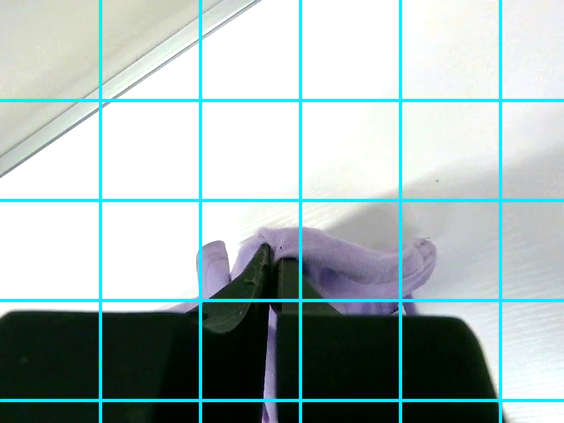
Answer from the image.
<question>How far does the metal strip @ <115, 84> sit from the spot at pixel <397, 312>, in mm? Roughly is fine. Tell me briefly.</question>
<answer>About 362mm, straight-line.</answer>
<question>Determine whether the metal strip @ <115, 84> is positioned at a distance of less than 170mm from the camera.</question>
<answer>no</answer>
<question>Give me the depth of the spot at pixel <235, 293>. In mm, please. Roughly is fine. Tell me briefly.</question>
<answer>It's about 92mm away.</answer>
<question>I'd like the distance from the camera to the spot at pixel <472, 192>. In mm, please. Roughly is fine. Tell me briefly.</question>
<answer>Estimated at 240mm.</answer>
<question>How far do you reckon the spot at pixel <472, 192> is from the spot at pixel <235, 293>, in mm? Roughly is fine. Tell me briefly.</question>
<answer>Around 208mm, point to point.</answer>
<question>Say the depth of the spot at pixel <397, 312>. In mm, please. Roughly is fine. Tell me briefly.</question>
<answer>It's 241mm away.</answer>
